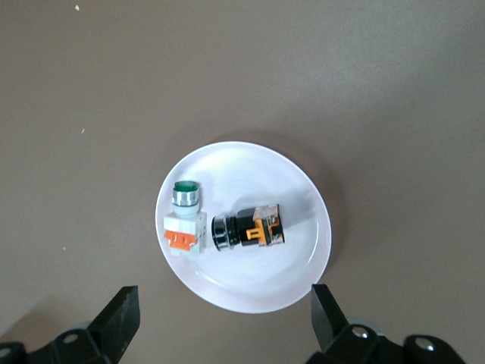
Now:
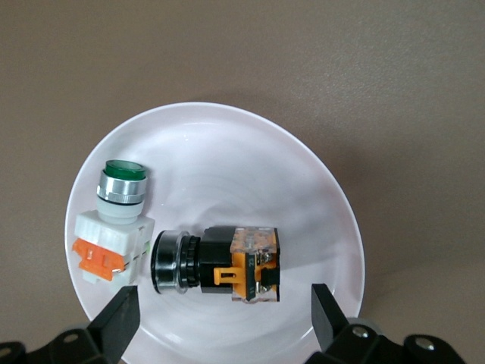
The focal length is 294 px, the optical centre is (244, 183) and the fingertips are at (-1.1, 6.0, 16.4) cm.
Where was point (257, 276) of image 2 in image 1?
[270, 231]
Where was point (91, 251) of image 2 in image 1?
[175, 236]
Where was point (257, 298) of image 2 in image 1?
[272, 242]
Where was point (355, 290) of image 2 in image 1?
[327, 234]
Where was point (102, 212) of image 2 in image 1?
[177, 212]
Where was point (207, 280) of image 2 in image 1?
[243, 238]
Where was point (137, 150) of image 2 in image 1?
[190, 172]
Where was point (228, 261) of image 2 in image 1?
[253, 225]
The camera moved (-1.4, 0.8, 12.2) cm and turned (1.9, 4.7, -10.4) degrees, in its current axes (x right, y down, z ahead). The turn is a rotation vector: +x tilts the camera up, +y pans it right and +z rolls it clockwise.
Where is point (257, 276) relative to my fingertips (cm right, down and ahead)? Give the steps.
Same point in image 1: (270, 231)
Lens distortion: small
With the camera's turn undone = (270, 231) rotated by (-1.9, -4.7, 10.4) degrees = (236, 243)
Disparity in y = 243 - 276 = -33 px
Pixels from centre = 243 - 183 = 60 px
Depth = (focal length * move down - pixels from centre * move ahead) / disparity = (294 * 0.8 - 60 * 12.2) / (-33) = (235.2 - 732) / (-33) = -496.8 / (-33) = 15.1 cm
Right of the camera = (x - centre x) * depth / focal length = (257 - 244) * 15.1 / 294 = 0.7 cm
Down from the camera = (y - centre y) * depth / focal length = (276 - 183) * 15.1 / 294 = 4.8 cm
Offset = (right, down, depth) - fingertips = (0.7, 4.8, 15.1) - (-1.1, 6.0, 16.4) = (1.8, -1.2, -1.3) cm
Would closing now pinch that exact spot? maybe
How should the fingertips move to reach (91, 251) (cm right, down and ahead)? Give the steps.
Same point in image 1: (175, 236)
Lens distortion: small
With the camera's turn undone = (175, 236) rotated by (-1.9, -4.7, 10.4) degrees = (139, 232)
Disparity in x = 139 - 91 = 48 px
Pixels from centre = 139 - 244 = -105 px
Depth = (focal length * move right - pixels from centre * move ahead) / disparity = (294 * (-1.4) - (-105) * 12.2) / 48 = (-411.6 - (-1281)) / 48 = 869.4 / 48 = 18.1 cm
Right of the camera = (x - centre x) * depth / focal length = (91 - 244) * 18.1 / 294 = -9.4 cm
Down from the camera = (y - centre y) * depth / focal length = (251 - 183) * 18.1 / 294 = 4.2 cm
Offset = (right, down, depth) - fingertips = (-9.4, 4.2, 18.1) - (-1.1, 6.0, 16.4) = (-8.3, -1.8, 1.7) cm
Would closing now pinch that exact spot? no
